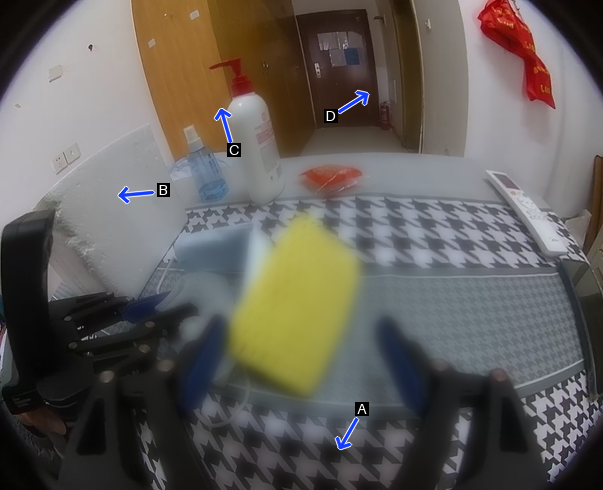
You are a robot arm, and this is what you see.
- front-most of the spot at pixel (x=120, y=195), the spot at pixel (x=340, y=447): the spot at pixel (x=340, y=447)
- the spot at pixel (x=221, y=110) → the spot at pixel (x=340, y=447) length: 1.486m
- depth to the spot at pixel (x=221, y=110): 1.106m
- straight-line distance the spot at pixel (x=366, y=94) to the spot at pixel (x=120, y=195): 3.724m
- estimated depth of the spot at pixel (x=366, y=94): 2.779m
